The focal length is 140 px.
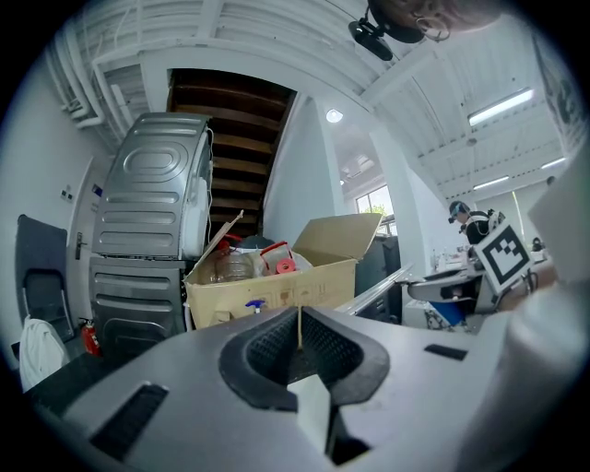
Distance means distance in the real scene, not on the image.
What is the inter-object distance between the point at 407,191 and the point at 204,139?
1645 mm

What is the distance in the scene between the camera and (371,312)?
3.066 feet

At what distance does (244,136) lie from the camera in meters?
1.361

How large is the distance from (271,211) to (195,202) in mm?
1387

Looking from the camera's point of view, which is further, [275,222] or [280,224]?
[275,222]

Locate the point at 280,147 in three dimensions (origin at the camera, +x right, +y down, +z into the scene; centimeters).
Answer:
(-21.0, -121.8, 172.7)

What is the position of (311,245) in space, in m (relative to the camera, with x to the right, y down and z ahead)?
(0.088, 0.057, 0.797)

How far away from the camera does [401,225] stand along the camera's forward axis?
1.146m

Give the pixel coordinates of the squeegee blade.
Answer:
[378, 288]

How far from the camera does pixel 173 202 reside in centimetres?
48.2

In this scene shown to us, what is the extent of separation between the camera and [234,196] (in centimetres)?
191.4

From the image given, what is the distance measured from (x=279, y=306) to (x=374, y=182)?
460.2cm

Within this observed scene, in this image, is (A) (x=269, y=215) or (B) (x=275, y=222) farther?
(A) (x=269, y=215)

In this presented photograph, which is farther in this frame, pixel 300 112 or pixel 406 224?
pixel 300 112

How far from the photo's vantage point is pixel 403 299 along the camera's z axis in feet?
3.642

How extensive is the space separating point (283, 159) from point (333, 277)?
5.506 feet

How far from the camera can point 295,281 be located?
1.215ft

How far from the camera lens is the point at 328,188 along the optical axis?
875 millimetres
